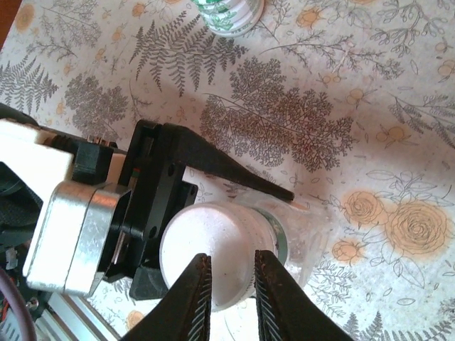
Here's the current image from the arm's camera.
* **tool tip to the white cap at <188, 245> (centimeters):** 2
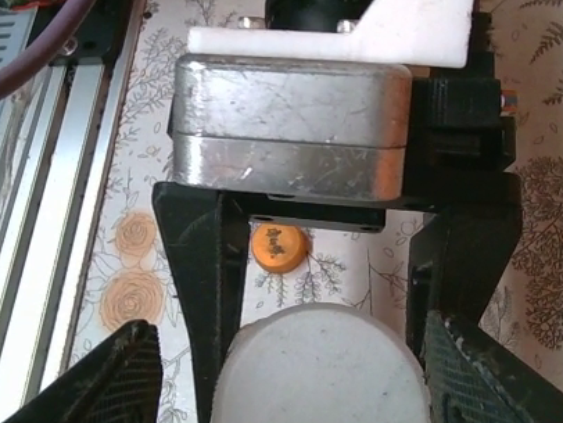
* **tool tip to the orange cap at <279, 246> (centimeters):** 21
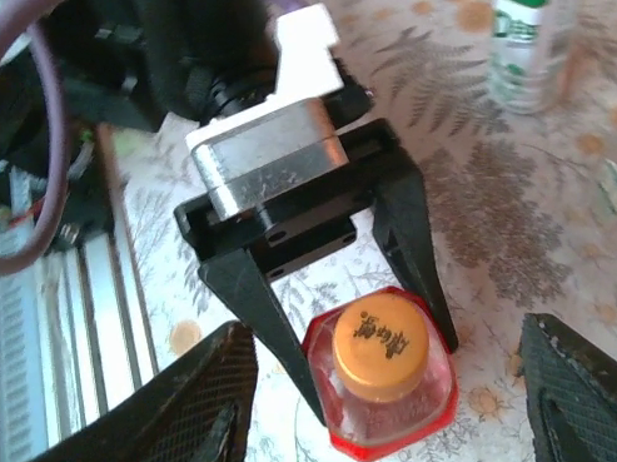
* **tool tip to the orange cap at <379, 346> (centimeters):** 5
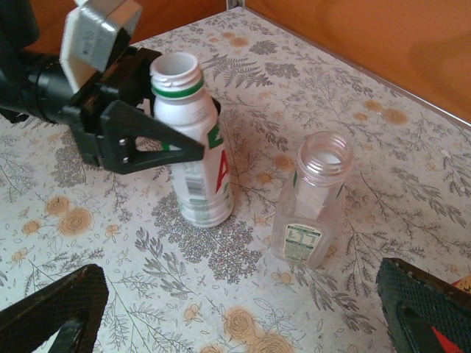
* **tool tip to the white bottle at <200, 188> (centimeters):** 19
